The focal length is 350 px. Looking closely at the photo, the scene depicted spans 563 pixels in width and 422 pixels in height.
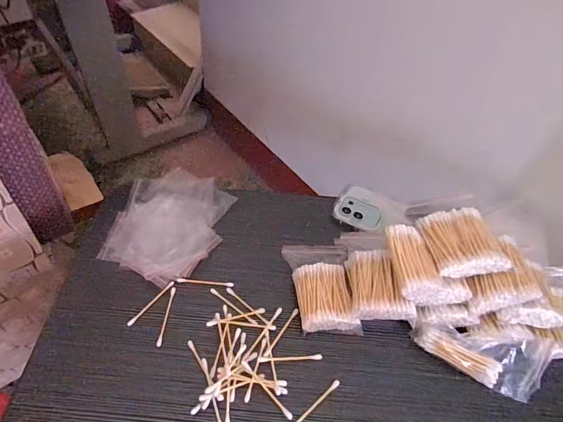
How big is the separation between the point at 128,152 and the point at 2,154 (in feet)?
2.736

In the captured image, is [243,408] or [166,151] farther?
[166,151]

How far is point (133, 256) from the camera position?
422 mm

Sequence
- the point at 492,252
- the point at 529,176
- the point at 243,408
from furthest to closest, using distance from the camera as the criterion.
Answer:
the point at 529,176 > the point at 243,408 > the point at 492,252

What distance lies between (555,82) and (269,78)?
69.0 cm

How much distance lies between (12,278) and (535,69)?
0.829 m

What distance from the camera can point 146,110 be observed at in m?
1.400

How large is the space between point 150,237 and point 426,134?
22.24 inches

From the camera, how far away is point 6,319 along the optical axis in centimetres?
59.7

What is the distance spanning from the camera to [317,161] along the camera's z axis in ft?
3.288

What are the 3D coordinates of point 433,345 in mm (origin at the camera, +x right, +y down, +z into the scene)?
(157, 141, 384)

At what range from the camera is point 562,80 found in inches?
19.72

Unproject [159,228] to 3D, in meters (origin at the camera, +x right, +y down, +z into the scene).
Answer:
(-0.168, 0.024, 0.462)

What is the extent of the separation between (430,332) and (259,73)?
88.3 centimetres

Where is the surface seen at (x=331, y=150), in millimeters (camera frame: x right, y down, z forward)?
(131, -162, 956)

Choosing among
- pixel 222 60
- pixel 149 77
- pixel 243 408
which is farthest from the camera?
pixel 149 77

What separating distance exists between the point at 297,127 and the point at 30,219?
0.727m

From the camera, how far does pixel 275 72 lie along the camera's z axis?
100.7 centimetres

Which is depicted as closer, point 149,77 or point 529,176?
point 529,176

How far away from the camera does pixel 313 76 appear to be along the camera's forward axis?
3.059 ft

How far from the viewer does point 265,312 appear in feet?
1.351

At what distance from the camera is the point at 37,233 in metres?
0.488

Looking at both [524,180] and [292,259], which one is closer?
[292,259]
